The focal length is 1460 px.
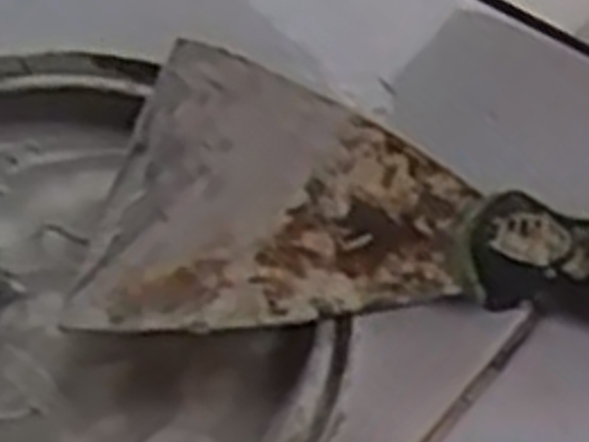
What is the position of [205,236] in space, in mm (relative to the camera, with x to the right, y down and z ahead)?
(-23, 4, 383)

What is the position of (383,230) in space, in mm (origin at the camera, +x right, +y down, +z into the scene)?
(23, 2, 381)

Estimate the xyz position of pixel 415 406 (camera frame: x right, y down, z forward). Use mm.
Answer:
(30, 46, 363)

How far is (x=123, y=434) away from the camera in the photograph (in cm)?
36.6

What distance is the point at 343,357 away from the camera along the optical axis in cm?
36.5

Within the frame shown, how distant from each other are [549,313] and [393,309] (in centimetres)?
4.2

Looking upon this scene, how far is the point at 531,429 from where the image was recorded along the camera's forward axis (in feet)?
1.185

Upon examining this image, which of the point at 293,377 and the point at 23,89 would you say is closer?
the point at 293,377

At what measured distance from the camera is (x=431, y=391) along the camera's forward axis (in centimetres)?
36.5

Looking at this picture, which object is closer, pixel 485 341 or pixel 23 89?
pixel 485 341

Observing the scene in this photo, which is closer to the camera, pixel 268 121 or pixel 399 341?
pixel 399 341

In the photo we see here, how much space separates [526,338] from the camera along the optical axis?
376 millimetres

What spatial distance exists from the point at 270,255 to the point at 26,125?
0.301 ft

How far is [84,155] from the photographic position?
41.6 cm

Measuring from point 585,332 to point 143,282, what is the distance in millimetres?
115

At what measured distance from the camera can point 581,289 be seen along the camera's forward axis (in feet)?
1.182

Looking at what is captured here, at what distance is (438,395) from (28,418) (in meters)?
0.104

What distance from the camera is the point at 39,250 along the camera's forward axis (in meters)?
0.401

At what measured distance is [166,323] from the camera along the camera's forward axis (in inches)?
14.51

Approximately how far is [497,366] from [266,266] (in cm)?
6.5

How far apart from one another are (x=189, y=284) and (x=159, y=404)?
0.031 metres
